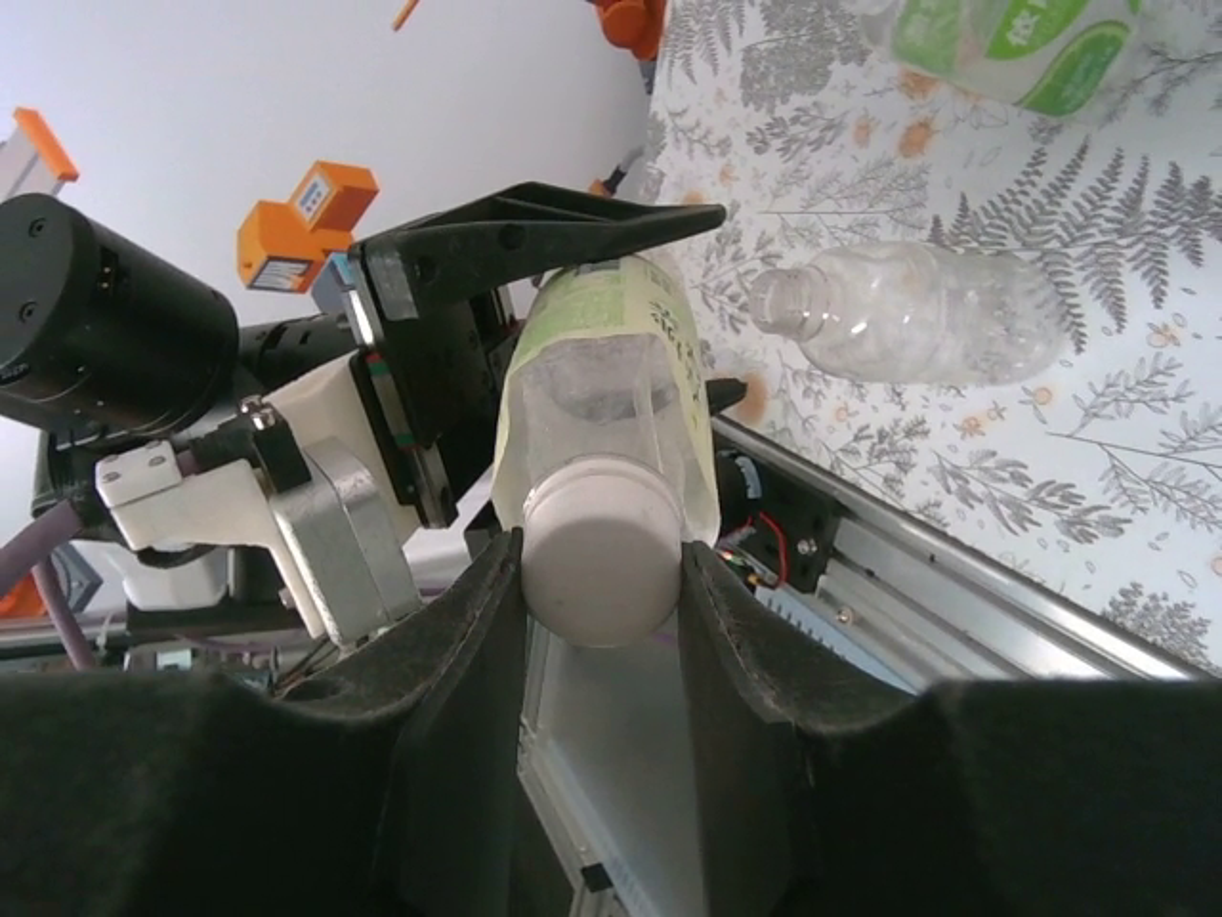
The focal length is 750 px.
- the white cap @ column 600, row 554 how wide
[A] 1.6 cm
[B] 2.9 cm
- B
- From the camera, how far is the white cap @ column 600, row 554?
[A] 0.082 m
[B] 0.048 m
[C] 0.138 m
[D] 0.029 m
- C
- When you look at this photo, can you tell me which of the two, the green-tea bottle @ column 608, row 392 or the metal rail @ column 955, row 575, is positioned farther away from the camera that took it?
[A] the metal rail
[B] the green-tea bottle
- A
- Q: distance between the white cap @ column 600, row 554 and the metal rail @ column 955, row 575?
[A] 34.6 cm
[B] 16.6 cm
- A
